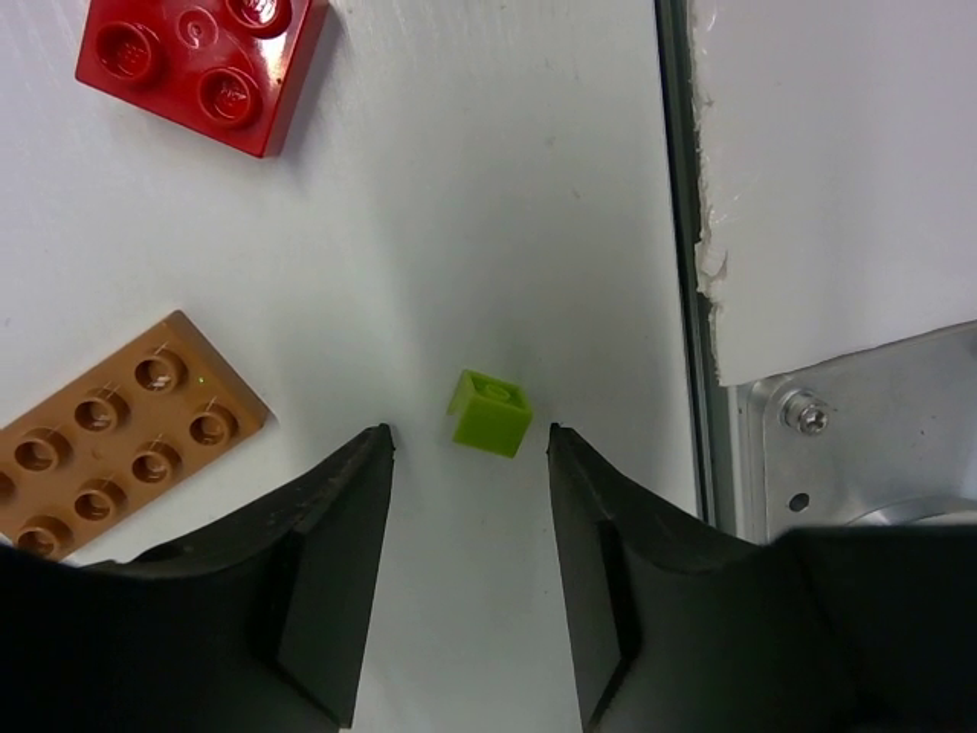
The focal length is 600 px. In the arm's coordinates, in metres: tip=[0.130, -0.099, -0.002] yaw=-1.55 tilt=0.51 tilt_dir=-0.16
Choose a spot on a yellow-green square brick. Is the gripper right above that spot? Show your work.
Yellow-green square brick: at (493, 411)
Where the gripper would land: (467, 441)
Error right in the picture ≈ 0.006 m
Error up in the picture ≈ 0.010 m
Picture right, in the arm's axes = (cos(yaw), sin(yaw)) = (cos(-1.55), sin(-1.55)) = (0.021, -1.000)
Picture up, in the arm's axes = (-sin(yaw), cos(yaw)) = (1.000, 0.021)
Move = error right × picture right + error up × picture up = 0.006 × (0.021, -1.000) + 0.010 × (1.000, 0.021) = (0.010, -0.006) m
Target = tip + move = (0.130, -0.099) + (0.010, -0.006) = (0.140, -0.105) m
Length of the move = √(0.010² + (-0.006)²) = 0.012 m
Lined up (within 0.02 m)? 0.012 < 0.02, so yes
